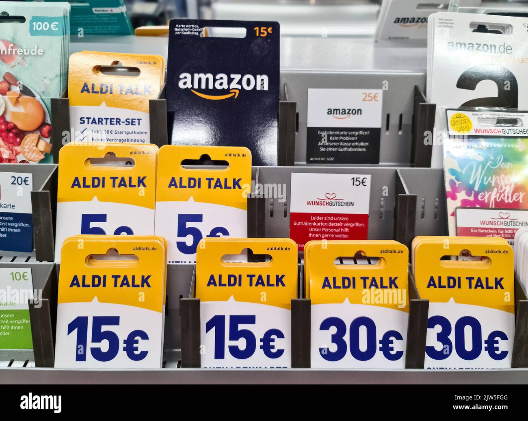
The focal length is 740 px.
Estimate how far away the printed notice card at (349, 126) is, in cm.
56.1
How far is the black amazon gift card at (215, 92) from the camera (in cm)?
54.8
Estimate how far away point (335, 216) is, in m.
0.528
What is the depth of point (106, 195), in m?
0.515
